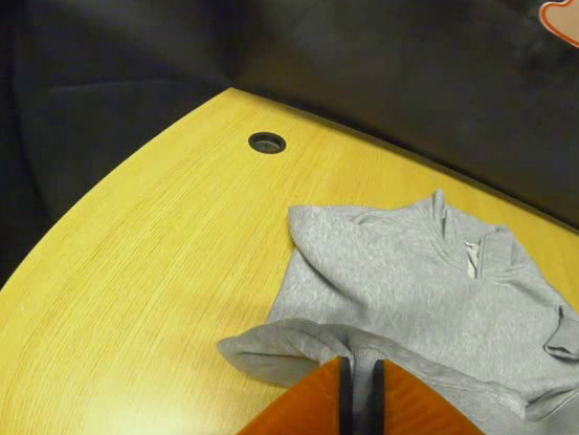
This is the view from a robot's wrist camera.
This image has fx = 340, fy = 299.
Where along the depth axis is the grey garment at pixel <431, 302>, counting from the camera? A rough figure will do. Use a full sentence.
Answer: The estimated depth of the grey garment at pixel <431, 302> from the camera is 0.28 m.
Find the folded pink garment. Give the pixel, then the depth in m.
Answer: I can't answer that: there isn't a folded pink garment in the photo.
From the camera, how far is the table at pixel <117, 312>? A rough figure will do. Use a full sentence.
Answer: The picture puts the table at pixel <117, 312> at a depth of 0.26 m.
